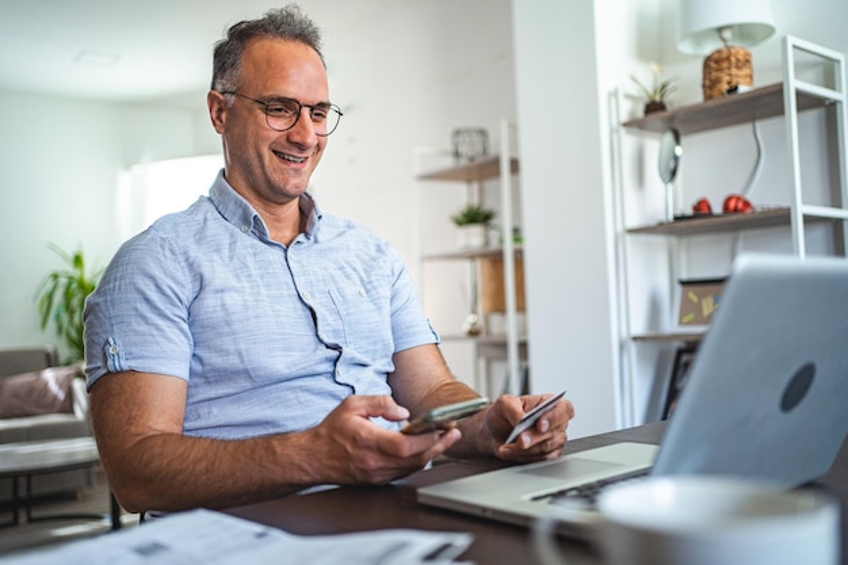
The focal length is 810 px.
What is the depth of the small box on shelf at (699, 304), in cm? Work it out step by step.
Endpoints: (679, 282), (726, 282)
Real size ≈ 16.8 cm
Size in the image = 726 − 679 = 47 px
Distance from the camera = focal length × real size ÷ size in the image = 810 × 16.8 ÷ 47 = 289.5 cm
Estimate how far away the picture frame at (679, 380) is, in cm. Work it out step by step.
Endpoints: (691, 342), (662, 419)
Real size ≈ 30.4 cm
Size in the image = √((691 − 662)² + (419 − 342)²) = 82 px
Distance from the camera = focal length × real size ÷ size in the image = 810 × 30.4 ÷ 82 = 300.3 cm
